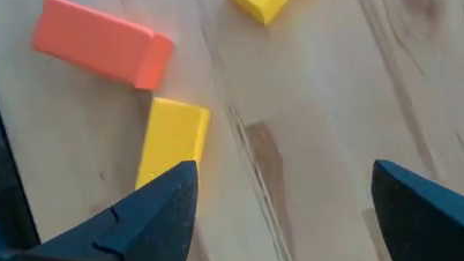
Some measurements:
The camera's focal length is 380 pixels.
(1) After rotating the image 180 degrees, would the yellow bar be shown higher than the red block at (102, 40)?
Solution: yes
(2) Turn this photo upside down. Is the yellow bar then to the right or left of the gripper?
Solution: right
